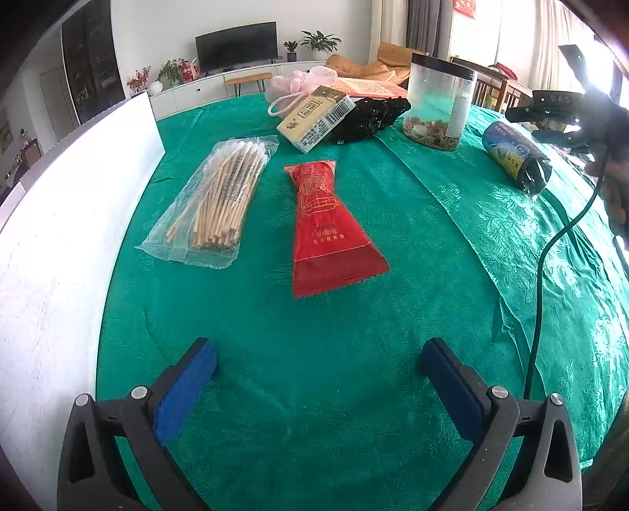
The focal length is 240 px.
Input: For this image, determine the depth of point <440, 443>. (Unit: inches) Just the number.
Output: 3.1
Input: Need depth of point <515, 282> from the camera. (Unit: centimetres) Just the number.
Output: 12.9
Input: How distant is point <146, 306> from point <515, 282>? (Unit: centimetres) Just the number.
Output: 24.7
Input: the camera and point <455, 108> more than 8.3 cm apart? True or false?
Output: True
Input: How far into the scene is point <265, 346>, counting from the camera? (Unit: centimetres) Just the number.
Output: 11.0
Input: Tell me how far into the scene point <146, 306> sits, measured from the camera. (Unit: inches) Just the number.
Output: 4.8
